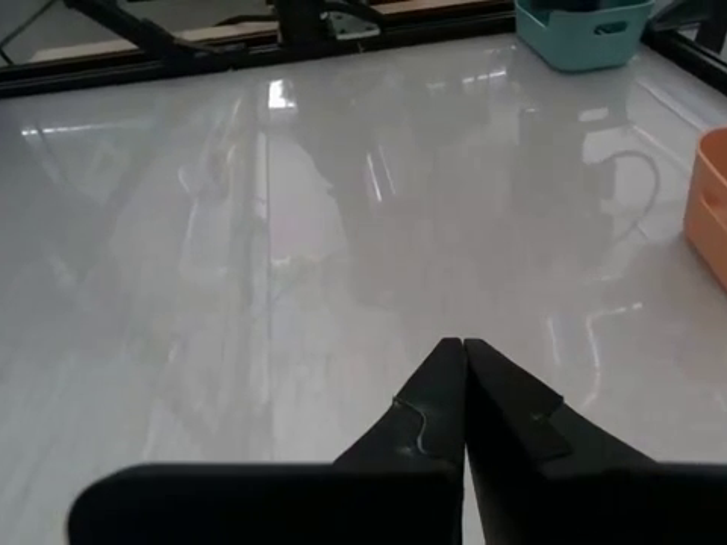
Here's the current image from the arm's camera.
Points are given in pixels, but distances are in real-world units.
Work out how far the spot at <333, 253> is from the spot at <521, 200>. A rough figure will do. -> 14 cm
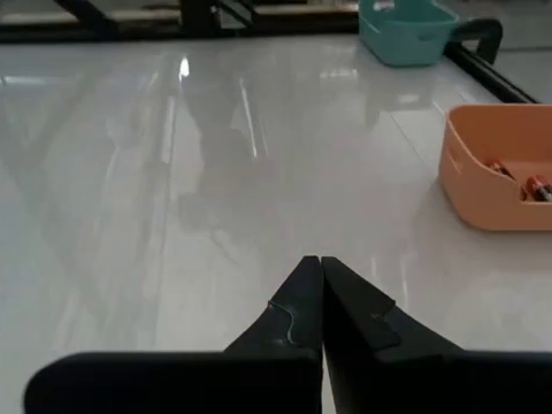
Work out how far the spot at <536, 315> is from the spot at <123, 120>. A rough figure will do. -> 41 cm
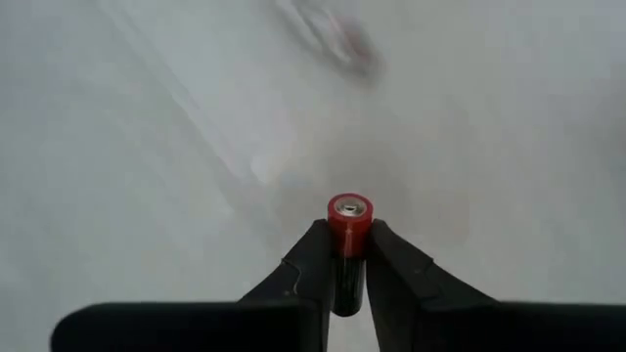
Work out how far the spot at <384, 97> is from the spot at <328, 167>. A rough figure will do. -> 5 cm
